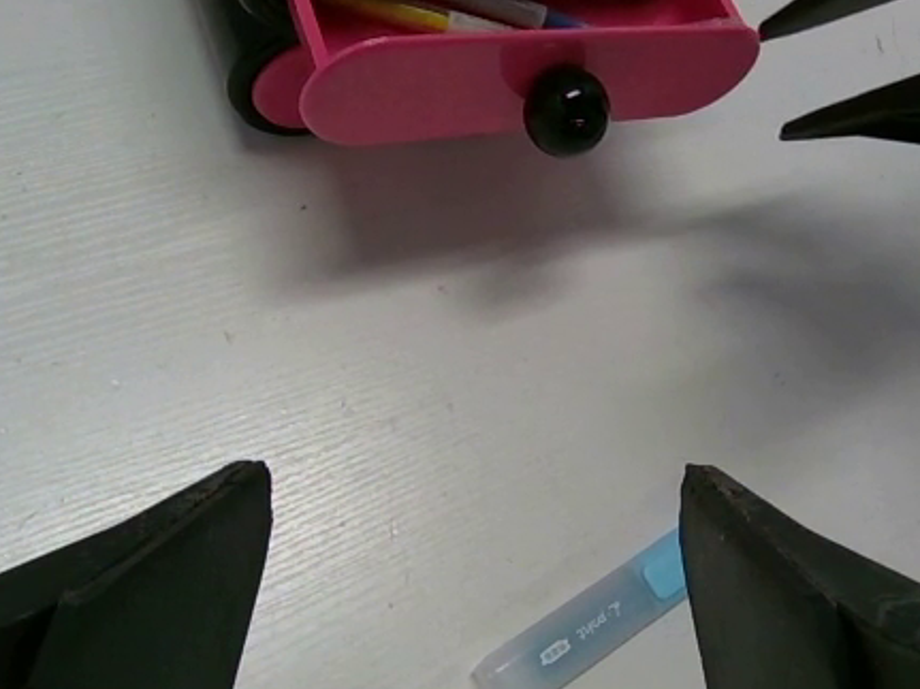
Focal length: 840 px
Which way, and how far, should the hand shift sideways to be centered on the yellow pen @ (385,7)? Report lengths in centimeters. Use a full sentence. The arm's lateral step to align the jaws with the yellow pen @ (385,7) is 3.8 centimeters left.
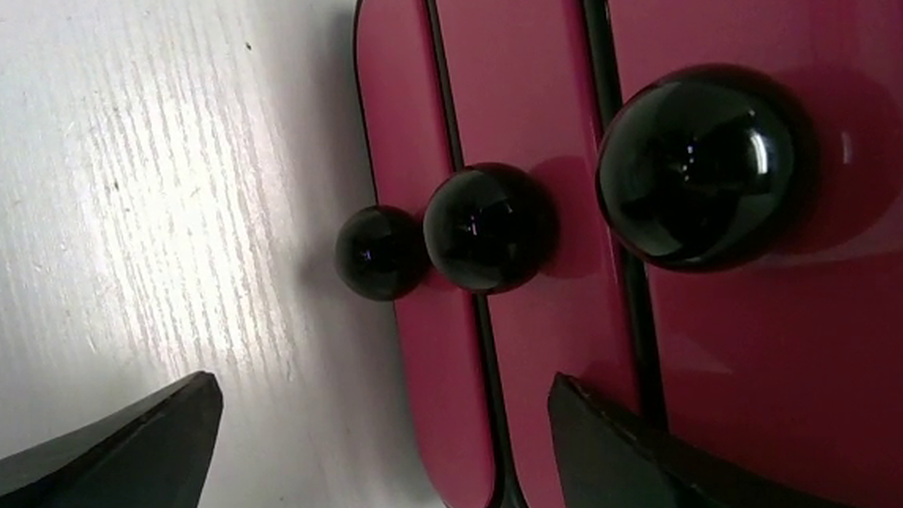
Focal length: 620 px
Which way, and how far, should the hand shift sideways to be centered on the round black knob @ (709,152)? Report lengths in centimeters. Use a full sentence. The arm's lateral step to align the jaws with the round black knob @ (709,152) is 4.5 centimeters right.
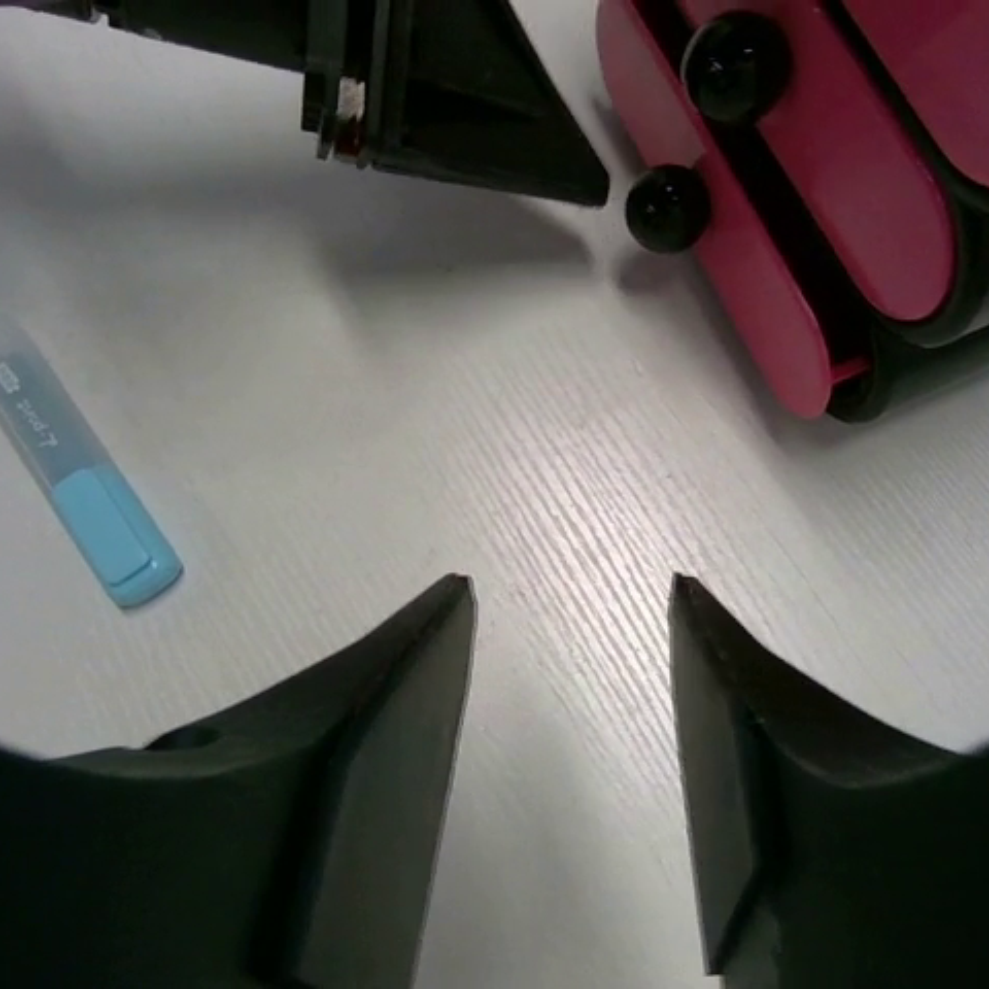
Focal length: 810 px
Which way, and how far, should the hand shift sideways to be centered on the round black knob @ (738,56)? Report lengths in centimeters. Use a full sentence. The arm's lateral step to align the jaws with the round black knob @ (738,56) is 4.3 centimeters right.
